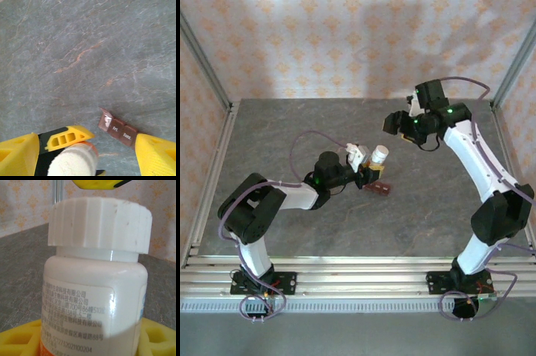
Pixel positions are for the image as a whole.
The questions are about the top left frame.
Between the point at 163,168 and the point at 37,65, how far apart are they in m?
0.48

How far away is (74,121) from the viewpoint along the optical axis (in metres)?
0.40

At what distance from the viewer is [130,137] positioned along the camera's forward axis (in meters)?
0.29

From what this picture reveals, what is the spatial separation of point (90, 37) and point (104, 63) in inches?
3.23

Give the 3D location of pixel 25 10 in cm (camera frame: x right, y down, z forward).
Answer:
(-23.1, -28.8, 52.0)

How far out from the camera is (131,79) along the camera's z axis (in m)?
0.32

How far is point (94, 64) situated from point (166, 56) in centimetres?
16.1

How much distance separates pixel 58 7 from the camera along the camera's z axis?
430mm

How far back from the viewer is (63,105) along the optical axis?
424 millimetres

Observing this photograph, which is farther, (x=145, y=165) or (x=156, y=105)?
(x=156, y=105)

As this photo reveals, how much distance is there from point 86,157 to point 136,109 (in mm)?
205

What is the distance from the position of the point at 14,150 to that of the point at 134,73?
0.938ft

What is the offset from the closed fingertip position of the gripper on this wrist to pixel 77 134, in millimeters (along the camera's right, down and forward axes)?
(-13, 27, 99)

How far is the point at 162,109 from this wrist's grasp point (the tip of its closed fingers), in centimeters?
24.0

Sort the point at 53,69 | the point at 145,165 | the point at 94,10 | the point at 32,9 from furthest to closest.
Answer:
the point at 32,9
the point at 53,69
the point at 94,10
the point at 145,165

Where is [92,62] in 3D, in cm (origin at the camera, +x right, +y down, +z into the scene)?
(1.3, -6.6, 36.7)

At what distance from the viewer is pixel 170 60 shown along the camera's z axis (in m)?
0.27

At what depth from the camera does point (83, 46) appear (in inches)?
15.09

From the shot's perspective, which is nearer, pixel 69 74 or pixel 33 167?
pixel 33 167

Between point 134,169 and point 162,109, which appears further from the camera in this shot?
point 134,169

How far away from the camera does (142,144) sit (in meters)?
0.08

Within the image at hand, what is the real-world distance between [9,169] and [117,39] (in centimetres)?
32.5

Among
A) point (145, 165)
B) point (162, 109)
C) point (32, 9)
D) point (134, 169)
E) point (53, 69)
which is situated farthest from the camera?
point (32, 9)

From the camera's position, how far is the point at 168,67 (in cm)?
27.6

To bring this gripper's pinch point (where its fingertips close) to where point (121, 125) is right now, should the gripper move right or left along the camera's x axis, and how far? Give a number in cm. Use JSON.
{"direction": "right", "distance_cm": 7.1}

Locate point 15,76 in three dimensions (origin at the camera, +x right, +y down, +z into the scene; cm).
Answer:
(-28.7, -4.6, 55.9)

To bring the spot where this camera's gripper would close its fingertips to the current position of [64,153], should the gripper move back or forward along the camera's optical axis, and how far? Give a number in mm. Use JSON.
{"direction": "forward", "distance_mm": 43}
